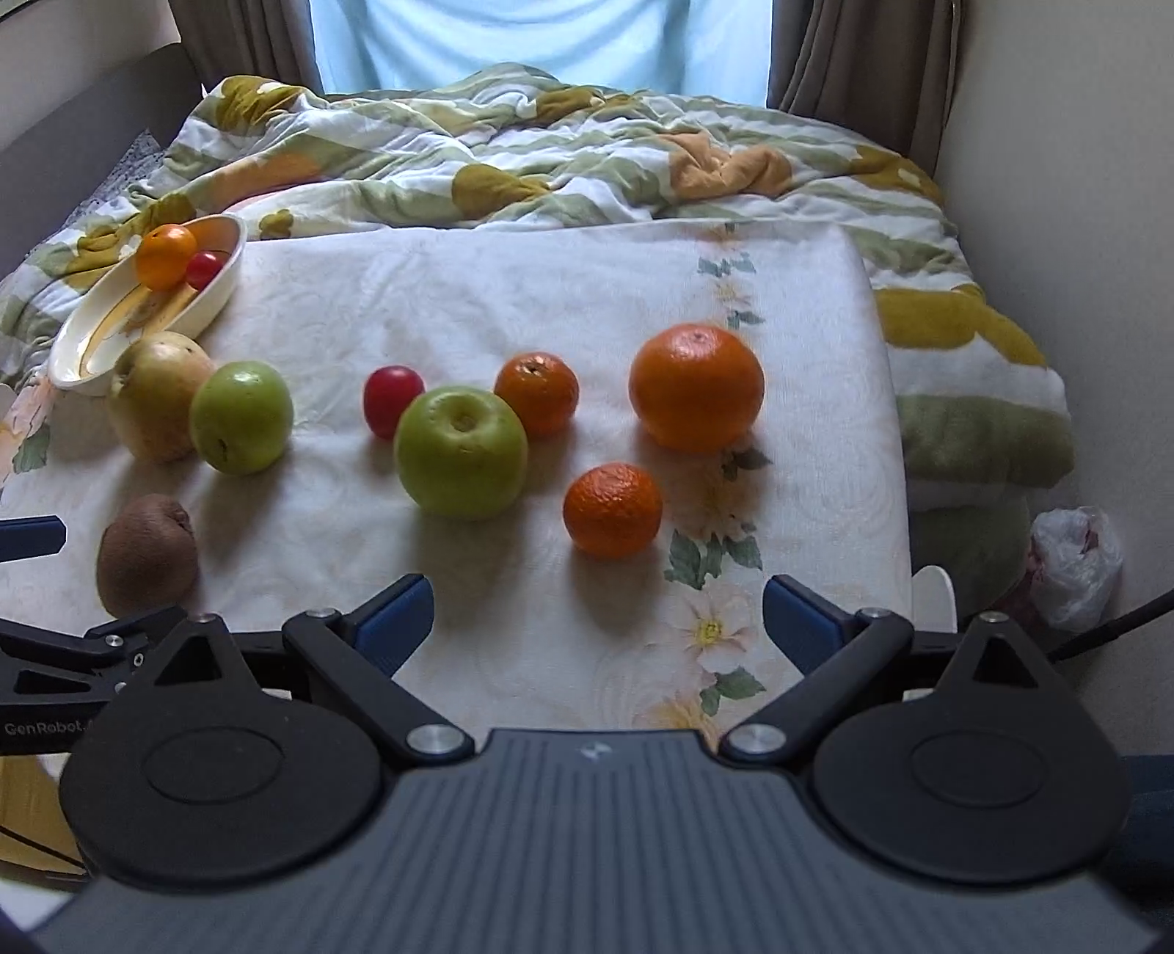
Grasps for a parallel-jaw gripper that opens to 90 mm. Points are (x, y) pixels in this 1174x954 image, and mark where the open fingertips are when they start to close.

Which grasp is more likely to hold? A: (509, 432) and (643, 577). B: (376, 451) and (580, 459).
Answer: B

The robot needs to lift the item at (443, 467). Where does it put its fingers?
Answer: [[383, 506], [553, 445]]

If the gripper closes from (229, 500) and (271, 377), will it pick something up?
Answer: Yes

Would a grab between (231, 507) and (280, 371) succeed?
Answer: Yes

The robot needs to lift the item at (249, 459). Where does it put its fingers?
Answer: [[194, 484], [312, 385]]

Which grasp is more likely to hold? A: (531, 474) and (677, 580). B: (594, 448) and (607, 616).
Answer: B

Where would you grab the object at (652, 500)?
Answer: [[608, 614], [610, 448]]

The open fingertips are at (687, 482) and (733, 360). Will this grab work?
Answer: Yes

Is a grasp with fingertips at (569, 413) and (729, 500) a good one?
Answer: No

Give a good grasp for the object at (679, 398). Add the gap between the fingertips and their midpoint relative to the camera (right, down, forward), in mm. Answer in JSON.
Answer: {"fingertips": [[628, 360], [772, 445]], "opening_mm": 76, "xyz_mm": [45, -21, 233]}

